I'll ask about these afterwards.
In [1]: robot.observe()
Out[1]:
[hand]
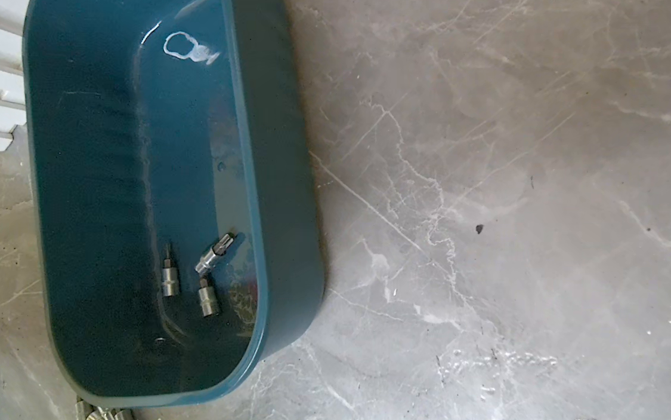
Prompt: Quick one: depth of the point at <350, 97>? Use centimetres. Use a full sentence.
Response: In this image, the depth of the point at <350, 97> is roughly 24.3 cm.

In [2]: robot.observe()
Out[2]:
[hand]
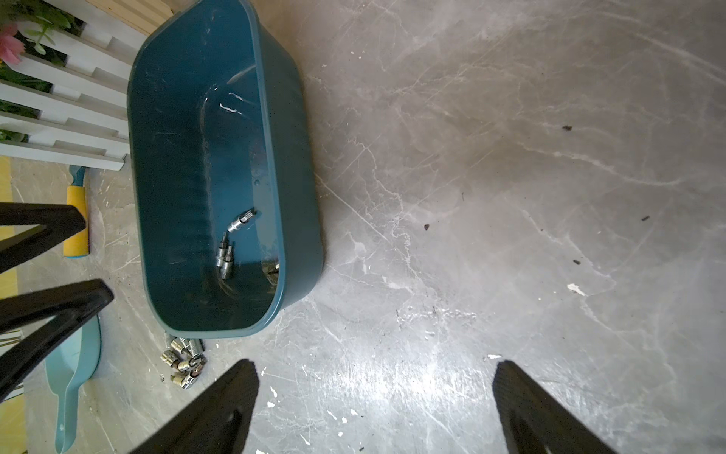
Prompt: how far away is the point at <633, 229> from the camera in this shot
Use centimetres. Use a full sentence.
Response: The point at <633, 229> sits 15.3 cm from the camera.

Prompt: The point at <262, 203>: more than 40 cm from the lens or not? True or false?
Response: False.

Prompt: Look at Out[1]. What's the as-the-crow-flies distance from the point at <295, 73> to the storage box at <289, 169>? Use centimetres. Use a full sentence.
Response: Between the point at <295, 73> and the storage box at <289, 169>, the distance is 7.0 cm.

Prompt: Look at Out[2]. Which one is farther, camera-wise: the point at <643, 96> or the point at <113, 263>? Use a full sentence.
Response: In terms of distance to the camera, between the point at <643, 96> and the point at <113, 263> the larger belongs to the point at <113, 263>.

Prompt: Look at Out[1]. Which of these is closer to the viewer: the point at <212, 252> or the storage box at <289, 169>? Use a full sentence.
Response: Out of the point at <212, 252> and the storage box at <289, 169>, closest to the camera is the storage box at <289, 169>.

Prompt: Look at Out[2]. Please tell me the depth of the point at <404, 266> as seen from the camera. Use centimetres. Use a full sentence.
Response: Seen from the camera, the point at <404, 266> lies at a depth of 20.8 cm.

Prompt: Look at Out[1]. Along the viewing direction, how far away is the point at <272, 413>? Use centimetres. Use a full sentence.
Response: The camera depth at the point at <272, 413> is 26.6 cm.

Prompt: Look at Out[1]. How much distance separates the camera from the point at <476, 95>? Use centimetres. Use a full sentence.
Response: The point at <476, 95> is at a depth of 20.4 cm.

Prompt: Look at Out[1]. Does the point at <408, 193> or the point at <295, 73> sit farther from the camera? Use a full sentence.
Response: Between the point at <408, 193> and the point at <295, 73>, the one lying at greater depth is the point at <295, 73>.

